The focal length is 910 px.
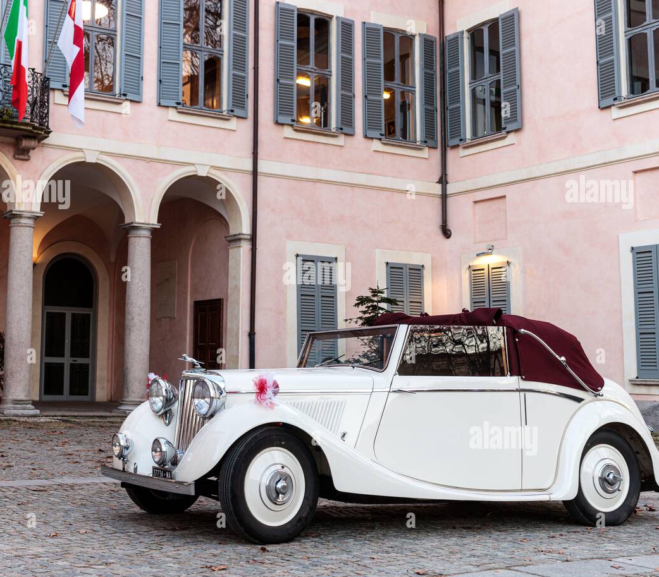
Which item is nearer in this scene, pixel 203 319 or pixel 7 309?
pixel 7 309

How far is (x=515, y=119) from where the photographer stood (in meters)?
16.9

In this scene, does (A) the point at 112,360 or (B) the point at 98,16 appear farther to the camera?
(A) the point at 112,360

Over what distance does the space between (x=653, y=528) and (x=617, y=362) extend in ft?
29.2

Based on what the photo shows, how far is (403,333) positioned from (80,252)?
15971 mm

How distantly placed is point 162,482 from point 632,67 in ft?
40.6

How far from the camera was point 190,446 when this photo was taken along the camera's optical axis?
17.9 feet

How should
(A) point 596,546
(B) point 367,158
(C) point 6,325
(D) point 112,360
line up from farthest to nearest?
(D) point 112,360 > (B) point 367,158 > (C) point 6,325 > (A) point 596,546

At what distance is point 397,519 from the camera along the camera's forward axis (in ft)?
22.0

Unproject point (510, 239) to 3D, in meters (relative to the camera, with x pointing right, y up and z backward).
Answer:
(3.35, 0.90, -16.97)

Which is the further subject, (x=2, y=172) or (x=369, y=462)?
(x=2, y=172)

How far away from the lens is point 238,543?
5.46 metres

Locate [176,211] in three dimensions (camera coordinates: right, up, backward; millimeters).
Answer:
(-3229, 1630, -19284)

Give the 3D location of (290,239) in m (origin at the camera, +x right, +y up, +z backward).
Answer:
(-0.72, 0.91, -16.79)

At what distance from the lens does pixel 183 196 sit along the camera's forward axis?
17980 millimetres

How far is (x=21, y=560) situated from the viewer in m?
4.92

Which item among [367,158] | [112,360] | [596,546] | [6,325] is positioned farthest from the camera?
[112,360]

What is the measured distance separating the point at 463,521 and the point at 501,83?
12.2 m

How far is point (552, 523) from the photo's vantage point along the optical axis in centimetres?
656

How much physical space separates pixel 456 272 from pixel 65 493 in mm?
11651

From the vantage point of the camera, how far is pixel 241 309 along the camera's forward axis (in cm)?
1626

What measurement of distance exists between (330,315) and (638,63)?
687 cm

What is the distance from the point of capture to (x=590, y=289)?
50.6ft
